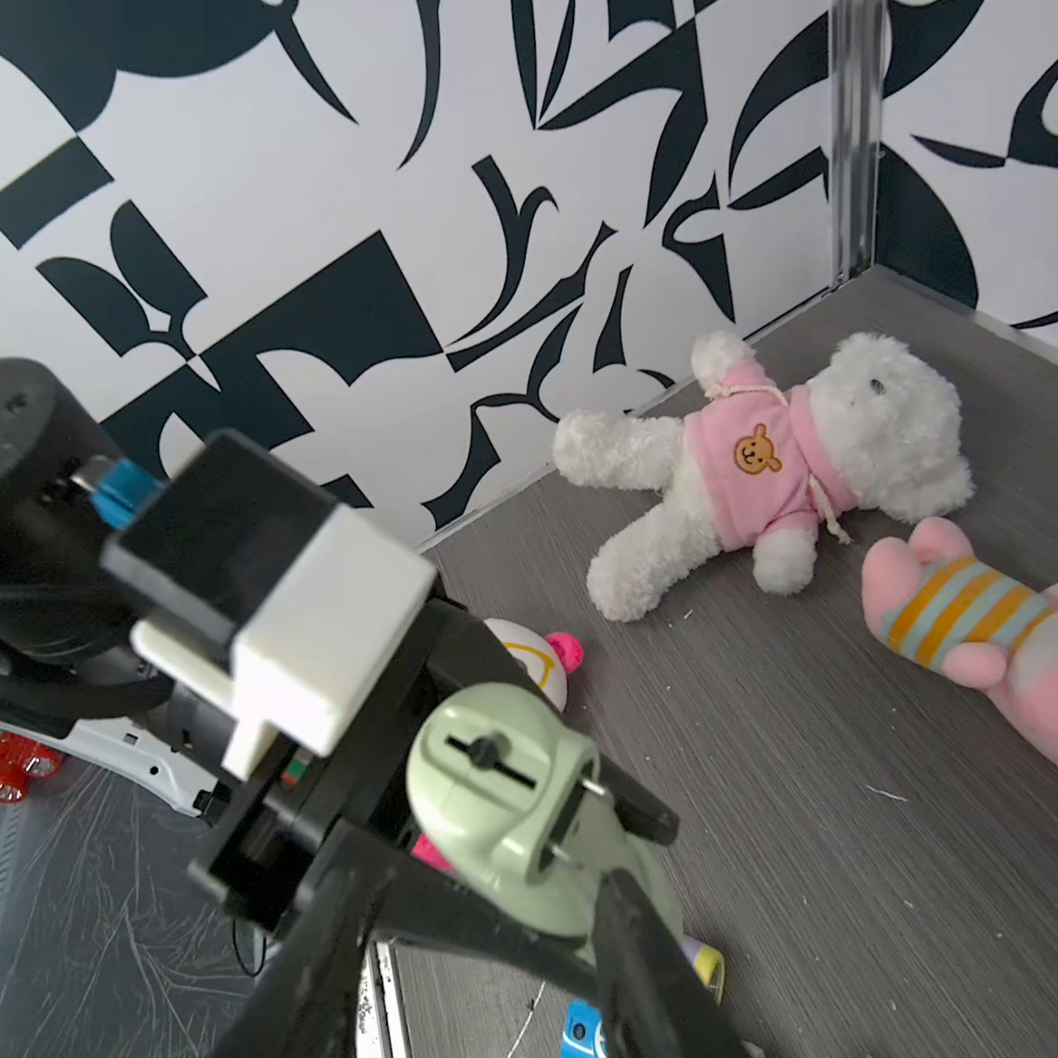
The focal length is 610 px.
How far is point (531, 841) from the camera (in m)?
0.12
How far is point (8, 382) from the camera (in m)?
0.17
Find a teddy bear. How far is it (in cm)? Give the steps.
Pixel: (773, 459)
Edges: (741, 339), (783, 594)
Size in the image = √((783 − 741)² + (594 − 339)²) = 258 px
True size ≈ 20.3 cm
Distance = focal length × true size / size in the image = 610 × 20.3 / 258 = 48.0 cm
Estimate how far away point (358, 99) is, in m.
0.50
